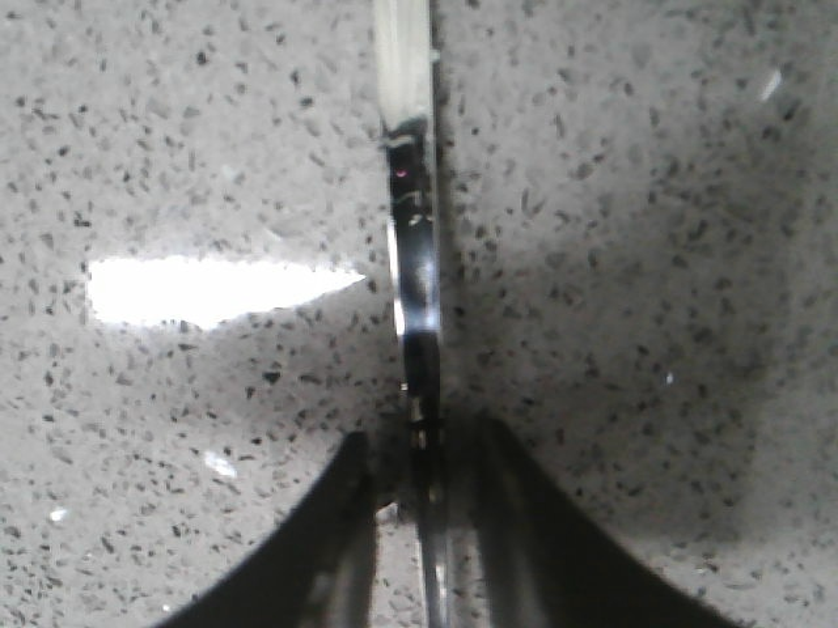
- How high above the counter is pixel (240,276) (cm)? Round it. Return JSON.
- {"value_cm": 0}
